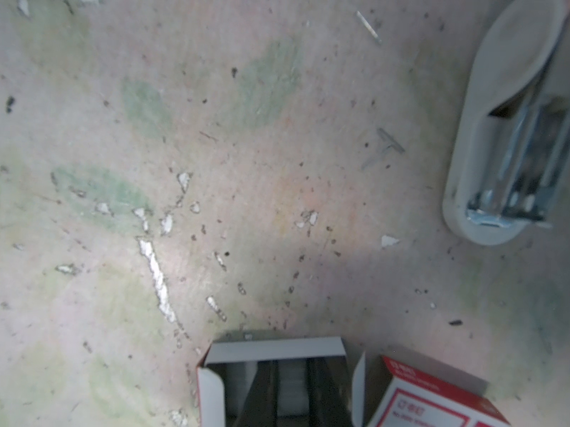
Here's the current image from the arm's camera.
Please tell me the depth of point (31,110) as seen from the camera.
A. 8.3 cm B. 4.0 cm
A. 8.3 cm

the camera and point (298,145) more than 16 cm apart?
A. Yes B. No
B. No

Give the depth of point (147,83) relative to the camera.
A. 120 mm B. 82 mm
B. 82 mm

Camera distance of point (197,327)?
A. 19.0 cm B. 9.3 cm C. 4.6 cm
B. 9.3 cm

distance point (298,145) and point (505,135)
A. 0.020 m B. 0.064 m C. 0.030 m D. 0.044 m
B. 0.064 m

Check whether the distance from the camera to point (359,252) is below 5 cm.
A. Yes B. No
B. No

